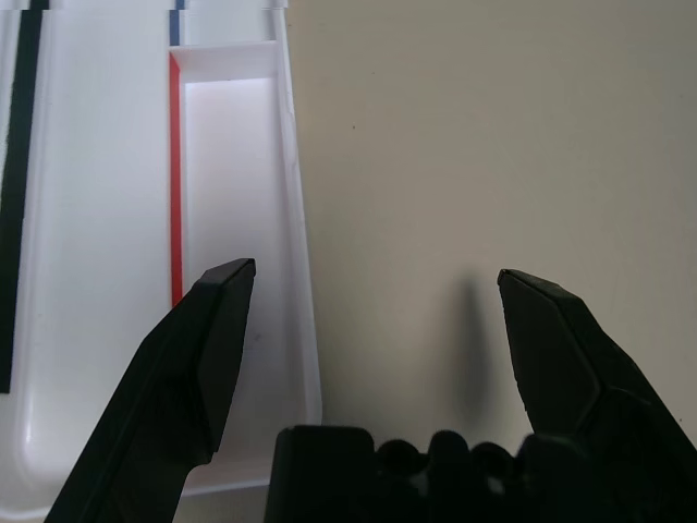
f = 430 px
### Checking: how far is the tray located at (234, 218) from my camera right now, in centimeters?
Depth: 13.9 centimeters.

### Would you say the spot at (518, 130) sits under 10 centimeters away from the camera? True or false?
false

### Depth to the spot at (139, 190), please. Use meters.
Approximately 0.138 meters.

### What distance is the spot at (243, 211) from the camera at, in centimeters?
About 14.0 centimeters from the camera.

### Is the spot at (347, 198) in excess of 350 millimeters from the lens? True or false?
false

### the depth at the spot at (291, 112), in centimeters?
The depth is 14.9 centimeters.

